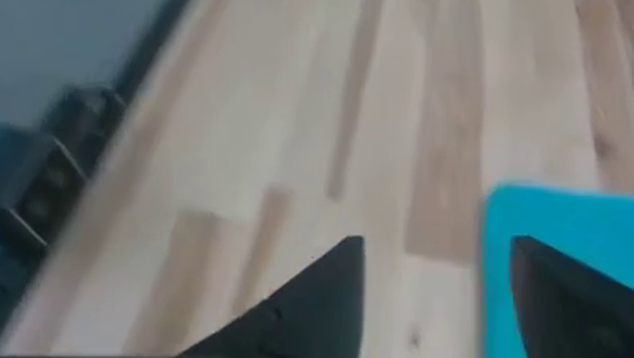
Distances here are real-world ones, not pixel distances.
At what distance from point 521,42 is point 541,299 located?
38.3cm

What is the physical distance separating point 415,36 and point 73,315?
30.5 centimetres

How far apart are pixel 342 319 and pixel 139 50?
13.37 inches

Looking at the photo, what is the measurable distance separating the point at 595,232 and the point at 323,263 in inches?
11.43

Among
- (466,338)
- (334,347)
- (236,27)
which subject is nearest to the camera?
(334,347)

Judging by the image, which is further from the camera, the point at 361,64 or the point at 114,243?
the point at 361,64

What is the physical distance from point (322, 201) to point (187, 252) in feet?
0.273

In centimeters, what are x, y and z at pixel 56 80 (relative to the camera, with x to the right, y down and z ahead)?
(-16.6, -6.4, 35.0)

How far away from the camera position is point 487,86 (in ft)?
1.252

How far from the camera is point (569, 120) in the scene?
0.369m

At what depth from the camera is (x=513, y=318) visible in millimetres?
279

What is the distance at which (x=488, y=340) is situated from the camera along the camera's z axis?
10.72 inches

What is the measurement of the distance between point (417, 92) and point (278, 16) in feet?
0.421

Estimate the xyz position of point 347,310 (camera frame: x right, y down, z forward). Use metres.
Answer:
(0.005, 0.021, 0.083)

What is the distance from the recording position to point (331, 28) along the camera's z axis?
405 mm

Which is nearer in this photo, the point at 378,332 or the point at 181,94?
the point at 378,332

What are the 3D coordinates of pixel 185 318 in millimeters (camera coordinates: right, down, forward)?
(-67, 72, 275)

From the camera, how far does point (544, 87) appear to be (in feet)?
1.268

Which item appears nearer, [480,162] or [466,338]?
[466,338]

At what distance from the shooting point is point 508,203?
32.3 centimetres

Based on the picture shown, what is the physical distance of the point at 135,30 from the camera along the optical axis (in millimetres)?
383

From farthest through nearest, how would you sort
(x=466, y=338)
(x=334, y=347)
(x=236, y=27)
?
1. (x=236, y=27)
2. (x=466, y=338)
3. (x=334, y=347)

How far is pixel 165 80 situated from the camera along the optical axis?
1.189 ft
